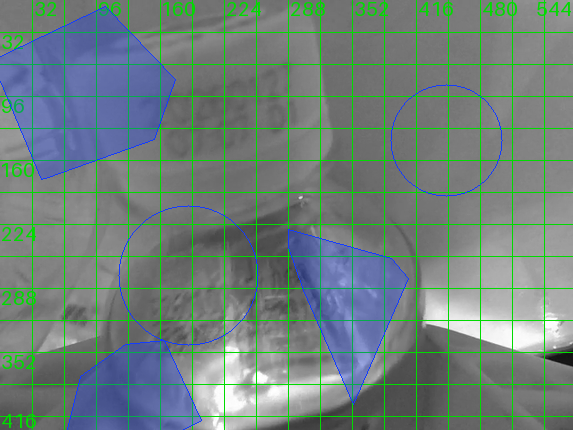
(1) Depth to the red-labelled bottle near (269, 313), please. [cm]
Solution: 7 centimeters
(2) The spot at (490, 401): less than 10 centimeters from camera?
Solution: yes
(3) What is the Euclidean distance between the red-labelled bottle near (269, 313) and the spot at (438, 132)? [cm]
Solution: 6 centimeters
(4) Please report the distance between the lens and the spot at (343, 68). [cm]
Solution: 7 centimeters
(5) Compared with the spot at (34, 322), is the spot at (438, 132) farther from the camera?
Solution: no
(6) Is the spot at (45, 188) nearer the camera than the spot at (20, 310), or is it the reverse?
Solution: the spot at (45, 188)
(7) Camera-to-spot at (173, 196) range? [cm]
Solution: 8 centimeters
